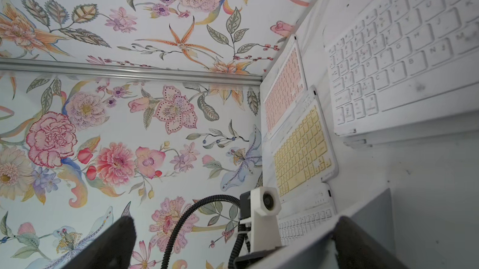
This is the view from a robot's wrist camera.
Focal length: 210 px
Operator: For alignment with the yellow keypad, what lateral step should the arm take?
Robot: 12.8 cm right
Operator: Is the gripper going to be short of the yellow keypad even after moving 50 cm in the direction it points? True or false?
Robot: false
